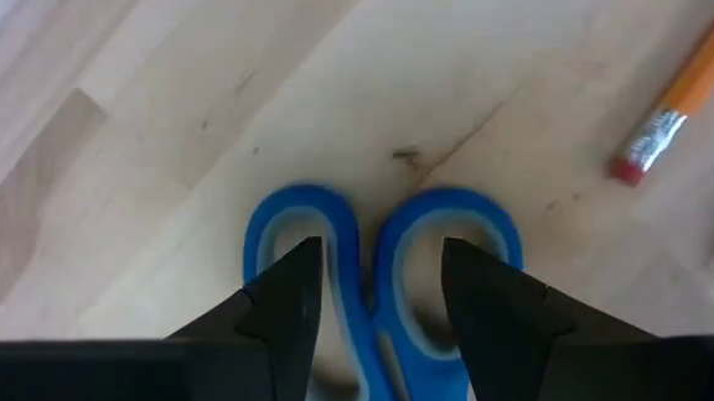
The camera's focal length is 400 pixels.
Prompt: Along the viewing direction, how far away is point x=492, y=217? Report lengths in centimetres. A rough figure will do.
Response: 10

Prompt: Looking at this photo, what's the depth of point x=550, y=272? Report lengths in centimetres. A rough figure will do.
Response: 11

Prompt: Based on this photo, what's the distance between point x=550, y=272 and point x=50, y=154? Report lengths in centimetres. A rough figure will do.
Response: 14

Prompt: Camera-to-point x=554, y=140 range? Report lengths in centimetres. A rough figure will do.
Response: 10

Prompt: Say the depth of point x=713, y=57. Report lengths in centimetres. A rough figure will do.
Response: 9

